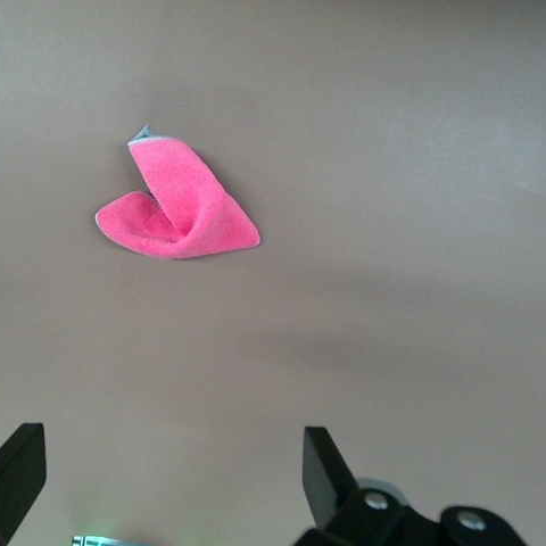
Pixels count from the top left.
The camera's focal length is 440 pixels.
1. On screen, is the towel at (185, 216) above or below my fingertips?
above
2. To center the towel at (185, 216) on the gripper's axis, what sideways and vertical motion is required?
left 1.0cm, then up 8.6cm
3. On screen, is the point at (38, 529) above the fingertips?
no
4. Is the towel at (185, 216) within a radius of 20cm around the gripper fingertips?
no
